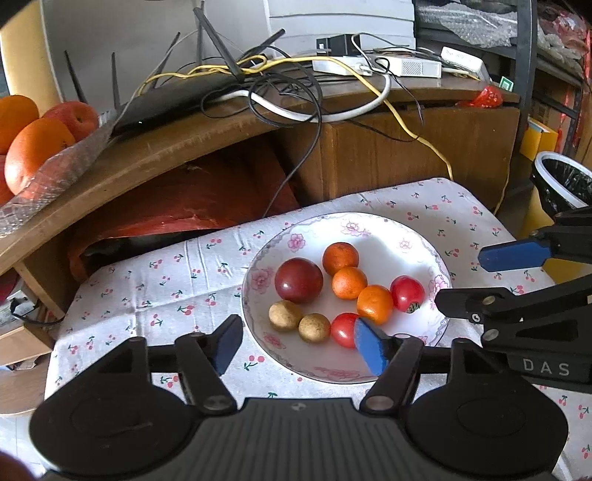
<question>Which is the far one, the spot at pixel [306, 317] or the spot at pixel [185, 229]?</question>
<answer>The spot at pixel [185, 229].</answer>
<question>Which is the far one, the spot at pixel [279, 357] or the spot at pixel [88, 332]?</question>
<answer>The spot at pixel [88, 332].</answer>
<question>Report the depth value at the spot at pixel [195, 297]. Use centimetres.</question>
<answer>27.2 centimeters.</answer>
<question>Has the spot at pixel [171, 125] got more than 50 centimeters of space between it and the camera? True or false?</question>
<answer>False.</answer>
<question>Quick one: depth of the spot at pixel [278, 297]? Use centimetres.</question>
<answer>25.1 centimeters.</answer>
